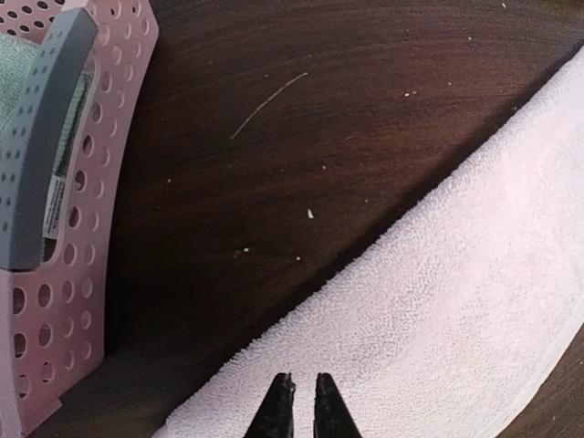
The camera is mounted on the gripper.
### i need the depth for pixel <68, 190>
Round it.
4 inches

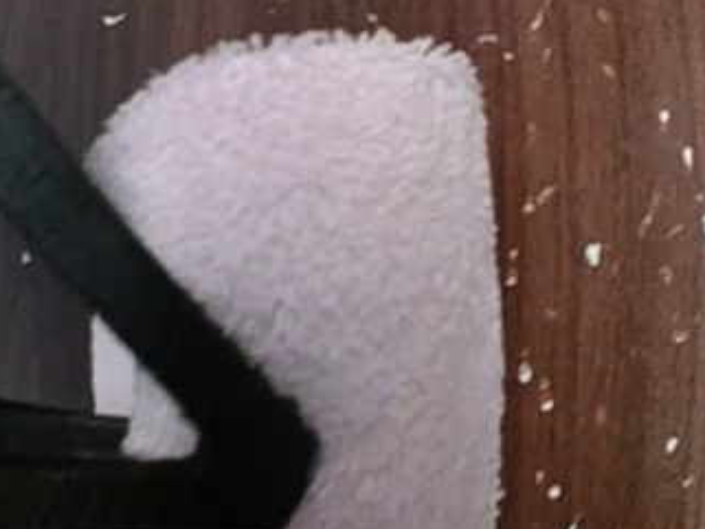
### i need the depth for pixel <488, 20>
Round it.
5 inches

